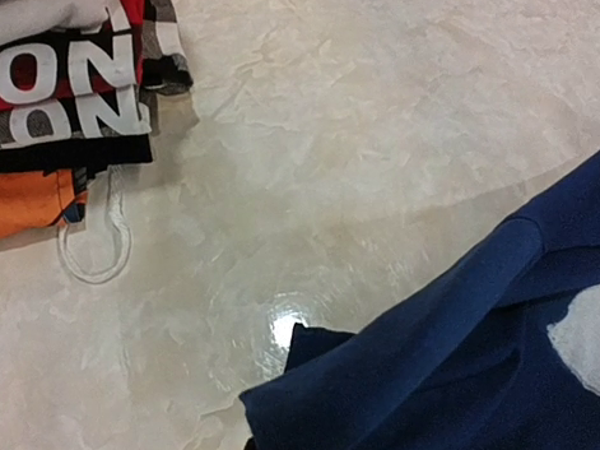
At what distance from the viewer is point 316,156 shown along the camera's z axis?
27.4cm

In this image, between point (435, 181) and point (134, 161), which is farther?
point (435, 181)

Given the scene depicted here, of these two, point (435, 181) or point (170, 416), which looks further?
point (435, 181)

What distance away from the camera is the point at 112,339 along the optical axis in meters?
0.222

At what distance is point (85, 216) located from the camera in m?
0.251

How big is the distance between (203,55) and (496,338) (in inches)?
10.88

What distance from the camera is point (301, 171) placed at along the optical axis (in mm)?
269

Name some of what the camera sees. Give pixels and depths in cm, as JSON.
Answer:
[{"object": "cloth", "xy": [479, 404], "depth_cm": 20.0}]

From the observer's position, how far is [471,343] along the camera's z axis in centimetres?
21.2

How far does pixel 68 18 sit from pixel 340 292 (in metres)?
0.202

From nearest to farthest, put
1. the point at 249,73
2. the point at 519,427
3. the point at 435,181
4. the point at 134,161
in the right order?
the point at 519,427, the point at 134,161, the point at 435,181, the point at 249,73

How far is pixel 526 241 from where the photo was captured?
0.743 ft

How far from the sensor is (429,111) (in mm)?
293

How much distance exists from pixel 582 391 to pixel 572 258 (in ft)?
0.273

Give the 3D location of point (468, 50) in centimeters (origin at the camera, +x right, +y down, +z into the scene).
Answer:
(14.0, -14.4, 32.2)

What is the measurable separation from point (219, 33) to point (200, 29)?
0.017 meters

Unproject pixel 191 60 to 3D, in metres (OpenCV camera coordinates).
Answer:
(-0.080, -0.124, 0.303)

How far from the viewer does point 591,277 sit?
0.238m
